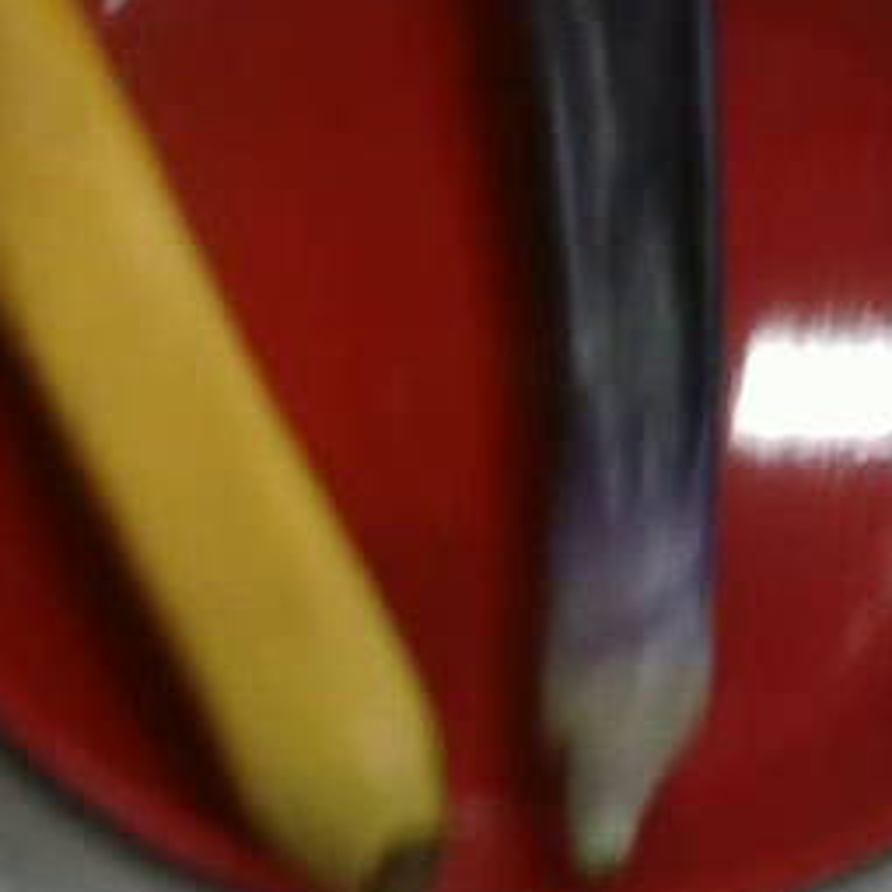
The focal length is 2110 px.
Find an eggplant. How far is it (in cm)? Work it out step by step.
Pixel: (627, 267)
Endpoints: (551, 310), (722, 304)
Span in pixels = √((722 - 551)² + (310 - 304)²) = 171 px
Actual span ≈ 3.0 cm
Distance = focal length × actual span / span in pixels = 2110 × 3.0 / 171 = 37.0 cm
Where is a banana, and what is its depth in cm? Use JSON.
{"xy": [124, 337], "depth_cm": 34.0}
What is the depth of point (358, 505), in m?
0.380
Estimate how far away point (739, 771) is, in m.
0.365
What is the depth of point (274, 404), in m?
0.386
